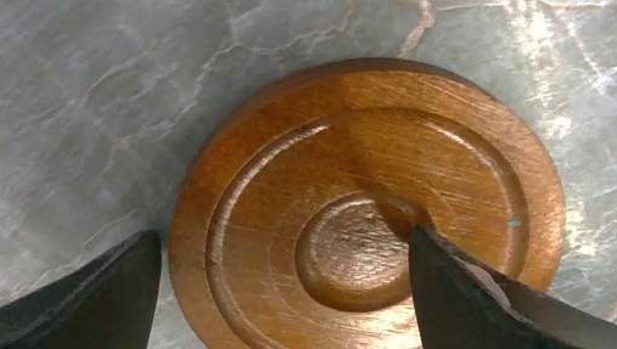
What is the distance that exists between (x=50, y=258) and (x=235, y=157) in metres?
0.066

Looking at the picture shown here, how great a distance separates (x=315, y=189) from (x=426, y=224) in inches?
1.30

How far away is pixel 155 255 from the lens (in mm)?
140

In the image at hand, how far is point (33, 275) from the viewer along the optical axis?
15.2cm

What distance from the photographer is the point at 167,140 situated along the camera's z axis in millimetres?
137

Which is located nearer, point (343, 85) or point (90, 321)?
point (90, 321)

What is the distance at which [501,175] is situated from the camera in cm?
14.1

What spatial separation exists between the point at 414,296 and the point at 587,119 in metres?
0.067

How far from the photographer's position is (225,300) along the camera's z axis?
151 millimetres

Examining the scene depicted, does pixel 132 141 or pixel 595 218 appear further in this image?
pixel 595 218

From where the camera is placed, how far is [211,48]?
0.127 metres

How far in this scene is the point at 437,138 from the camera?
0.441 ft

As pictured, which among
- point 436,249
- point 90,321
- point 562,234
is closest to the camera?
point 90,321

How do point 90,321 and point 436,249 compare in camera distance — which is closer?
point 90,321

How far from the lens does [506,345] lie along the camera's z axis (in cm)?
8.5

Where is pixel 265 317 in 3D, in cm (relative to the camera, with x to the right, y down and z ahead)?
(-1.3, 4.2, 15.4)

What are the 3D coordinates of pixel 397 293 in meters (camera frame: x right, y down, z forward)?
(0.026, 0.035, 0.155)

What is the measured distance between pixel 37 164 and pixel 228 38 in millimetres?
62

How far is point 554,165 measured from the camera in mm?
150

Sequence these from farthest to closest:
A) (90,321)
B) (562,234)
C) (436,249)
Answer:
(562,234)
(436,249)
(90,321)

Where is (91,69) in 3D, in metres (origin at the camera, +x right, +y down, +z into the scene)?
(-0.053, -0.026, 0.127)
